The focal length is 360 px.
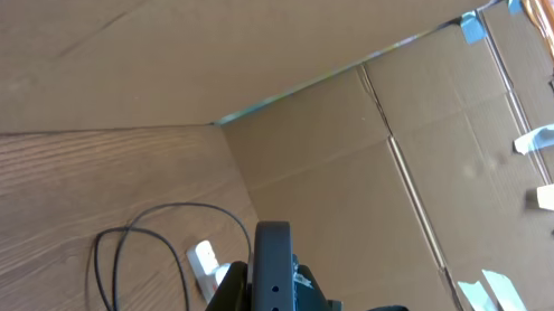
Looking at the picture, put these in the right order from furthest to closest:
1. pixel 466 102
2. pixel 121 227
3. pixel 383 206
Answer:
pixel 383 206 > pixel 466 102 > pixel 121 227

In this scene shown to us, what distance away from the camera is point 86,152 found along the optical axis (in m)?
0.563

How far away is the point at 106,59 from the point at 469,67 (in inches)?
33.52

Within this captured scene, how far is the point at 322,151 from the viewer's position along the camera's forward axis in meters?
1.019

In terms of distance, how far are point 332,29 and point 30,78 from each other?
0.437m

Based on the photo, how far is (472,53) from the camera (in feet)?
2.942

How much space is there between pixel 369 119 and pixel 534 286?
591mm

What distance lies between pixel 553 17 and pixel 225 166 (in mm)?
885

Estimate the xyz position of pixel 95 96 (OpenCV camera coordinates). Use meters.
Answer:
(-0.230, -0.075, 0.459)

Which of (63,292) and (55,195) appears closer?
(63,292)

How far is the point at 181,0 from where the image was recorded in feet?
1.093

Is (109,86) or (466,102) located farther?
(466,102)

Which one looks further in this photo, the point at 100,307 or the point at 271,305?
the point at 100,307

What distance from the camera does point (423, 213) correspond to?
38.01 inches

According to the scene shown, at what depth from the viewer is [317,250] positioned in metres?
1.050

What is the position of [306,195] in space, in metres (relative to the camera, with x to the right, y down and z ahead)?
(0.083, 0.113, 1.044)

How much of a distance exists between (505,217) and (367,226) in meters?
0.342

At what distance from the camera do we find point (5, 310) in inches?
14.84

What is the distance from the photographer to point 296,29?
1.755ft

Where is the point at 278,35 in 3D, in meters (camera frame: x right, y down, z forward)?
(0.002, -0.174, 0.525)

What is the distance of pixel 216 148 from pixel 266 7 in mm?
626

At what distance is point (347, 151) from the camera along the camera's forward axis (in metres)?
1.002

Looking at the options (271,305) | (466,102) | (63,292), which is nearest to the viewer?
(271,305)
